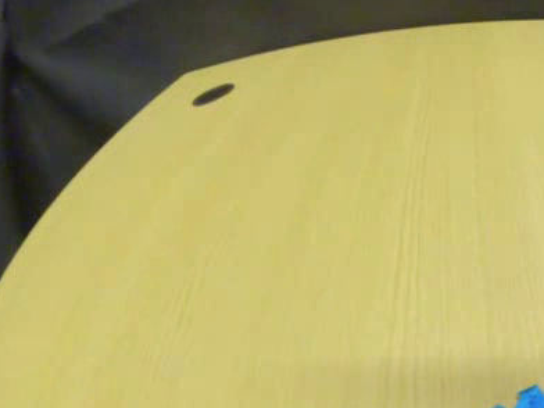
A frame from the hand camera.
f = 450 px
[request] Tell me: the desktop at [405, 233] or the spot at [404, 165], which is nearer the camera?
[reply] the desktop at [405, 233]
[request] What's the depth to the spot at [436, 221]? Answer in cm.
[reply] 23.4 centimeters
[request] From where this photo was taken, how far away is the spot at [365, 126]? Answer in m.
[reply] 0.352 meters
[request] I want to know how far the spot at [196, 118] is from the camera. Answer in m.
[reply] 0.509 meters
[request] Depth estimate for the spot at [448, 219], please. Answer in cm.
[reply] 23.1 centimeters
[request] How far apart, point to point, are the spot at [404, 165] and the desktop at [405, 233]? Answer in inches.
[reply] 2.9 inches
